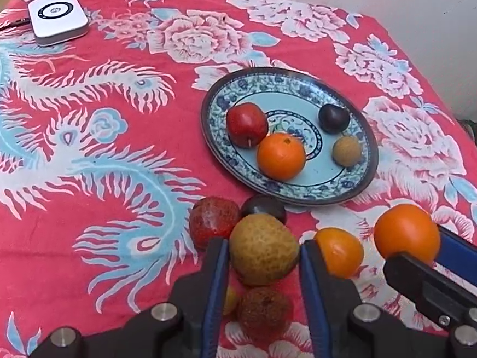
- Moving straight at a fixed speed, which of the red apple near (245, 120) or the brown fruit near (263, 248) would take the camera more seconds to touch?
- the red apple
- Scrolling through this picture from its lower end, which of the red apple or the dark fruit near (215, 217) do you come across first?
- the dark fruit
